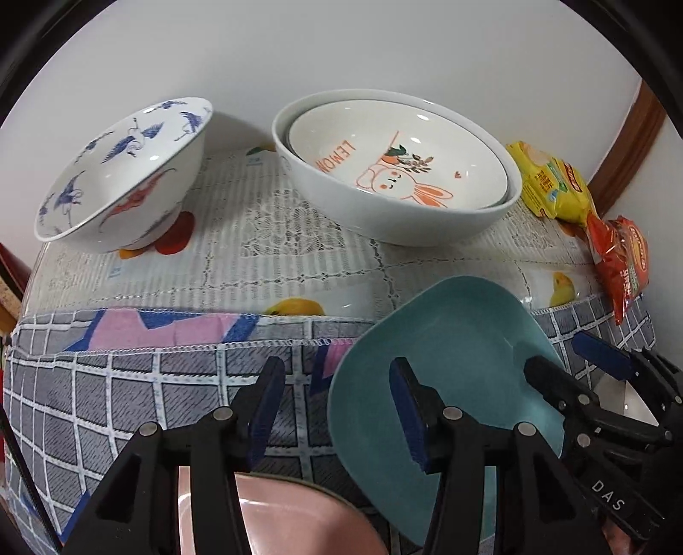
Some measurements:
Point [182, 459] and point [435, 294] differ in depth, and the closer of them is point [182, 459].
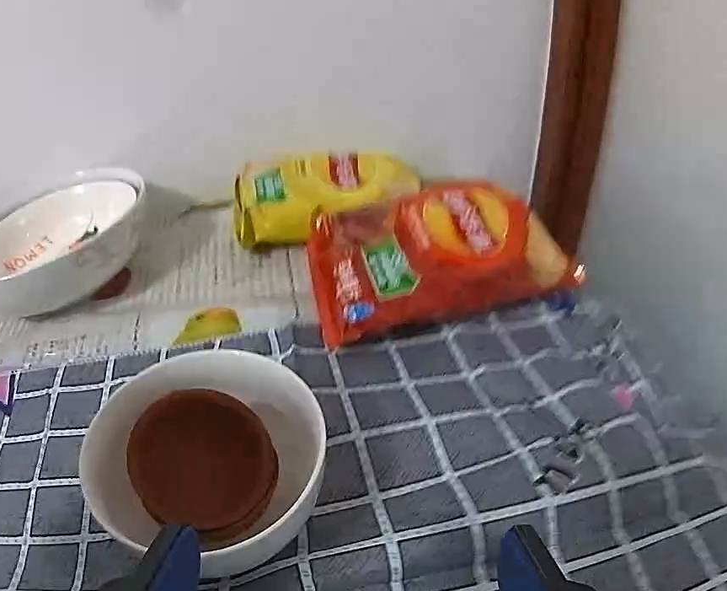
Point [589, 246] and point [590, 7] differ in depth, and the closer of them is point [590, 7].
